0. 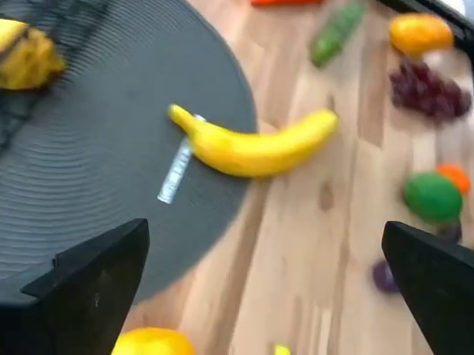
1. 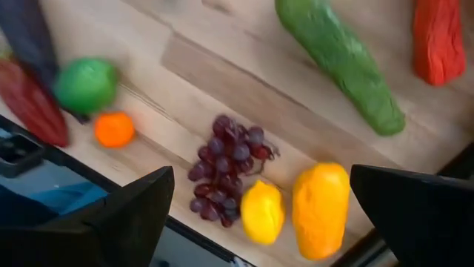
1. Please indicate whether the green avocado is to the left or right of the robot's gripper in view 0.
Right.
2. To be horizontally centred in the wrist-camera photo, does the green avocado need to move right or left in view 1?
Right.
